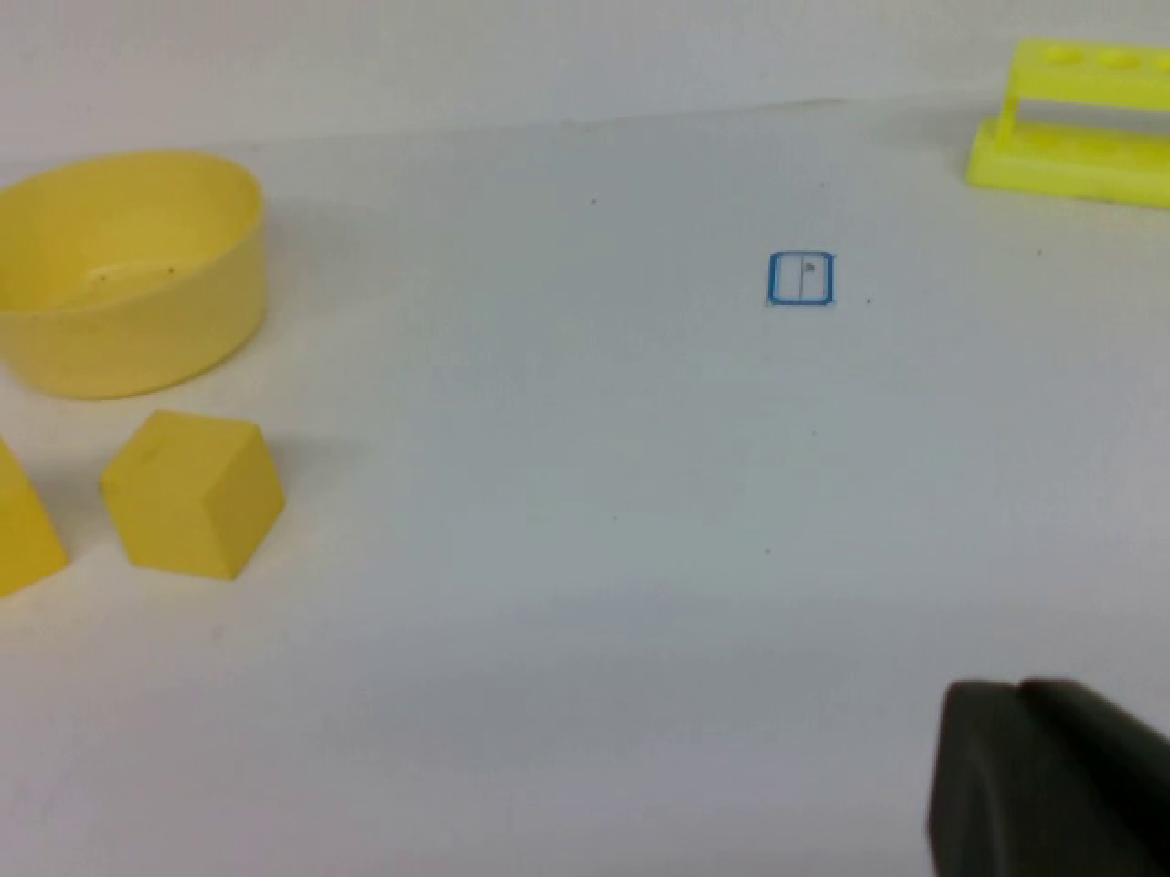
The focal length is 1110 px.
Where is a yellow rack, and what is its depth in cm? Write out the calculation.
Location: (1033, 156)
Edges: (1067, 197), (1079, 42)
Apparent size = √((1079 − 1067)² + (197 − 42)²) = 155 px
Real size ≈ 7.1 cm
Distance from the camera = focal length × real size ÷ apparent size = 1110 × 7.1 ÷ 155 = 50.8 cm
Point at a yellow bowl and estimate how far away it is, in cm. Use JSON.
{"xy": [132, 254], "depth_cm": 50.1}
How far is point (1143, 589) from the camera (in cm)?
33.6
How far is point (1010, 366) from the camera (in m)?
0.42
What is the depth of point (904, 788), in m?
0.29
